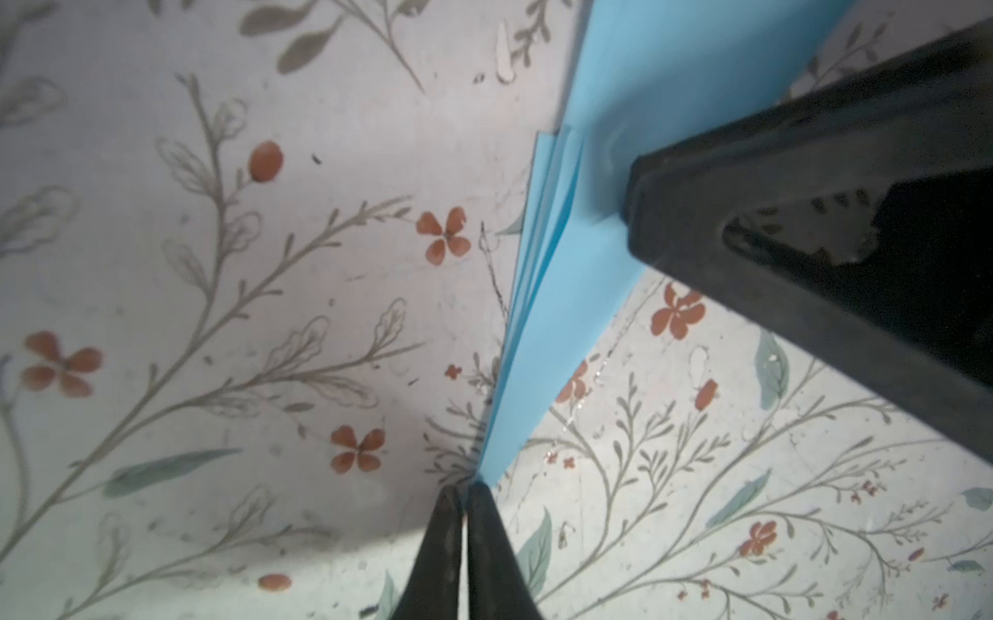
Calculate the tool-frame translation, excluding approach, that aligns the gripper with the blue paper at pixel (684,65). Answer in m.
The gripper should go 0.052 m right and 0.099 m up.

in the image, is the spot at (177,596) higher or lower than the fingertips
In the image, the spot at (177,596) appears lower than the fingertips.

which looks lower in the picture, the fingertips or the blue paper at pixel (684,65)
In the picture, the fingertips appear lower than the blue paper at pixel (684,65).

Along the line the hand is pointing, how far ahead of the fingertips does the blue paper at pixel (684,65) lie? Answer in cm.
Close to 3.4 cm.

